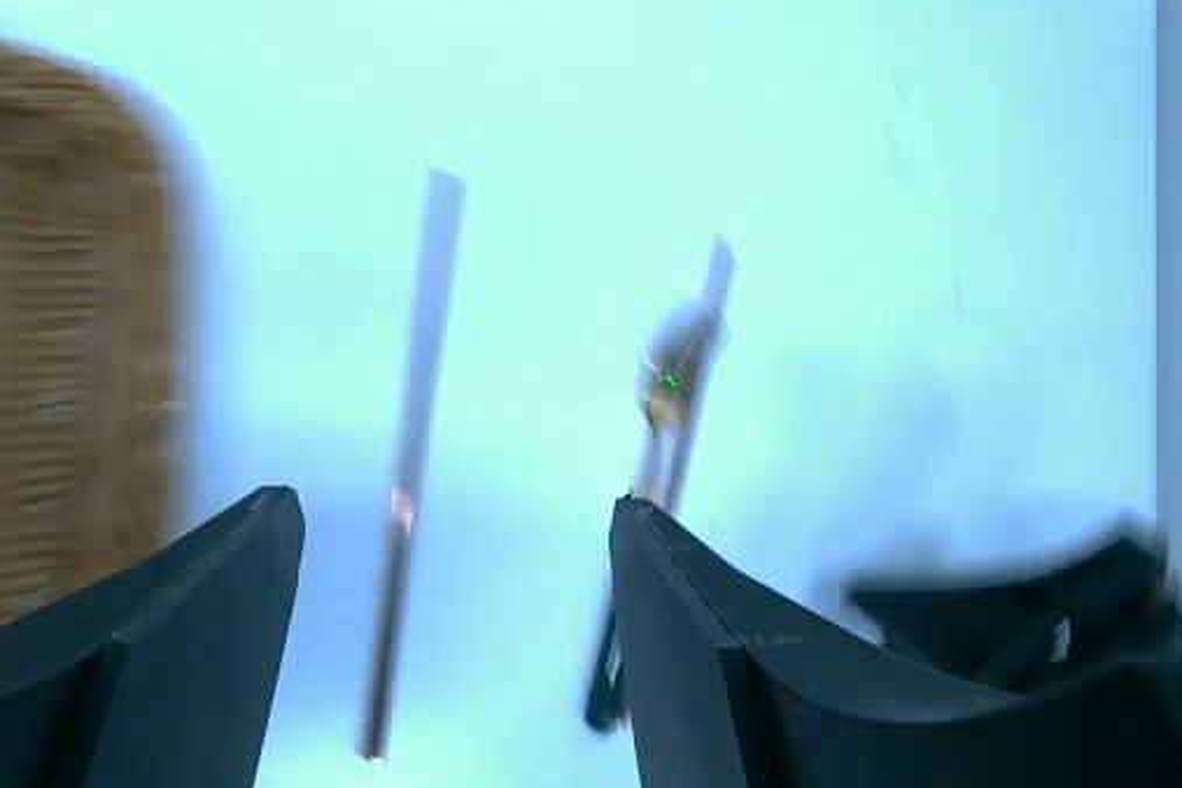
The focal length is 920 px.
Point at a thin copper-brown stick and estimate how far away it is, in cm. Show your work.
Location: (446, 192)
Edges: (369, 759), (448, 177)
Span in pixels = sqrt((448 - 369)^2 + (759 - 177)^2) = 587 px
True span ≈ 22.8 cm
Depth = focal length * true span / span in pixels = 920 * 22.8 / 587 = 35.7 cm
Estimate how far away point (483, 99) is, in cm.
37.8
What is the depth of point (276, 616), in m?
0.14
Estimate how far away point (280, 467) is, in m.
0.33
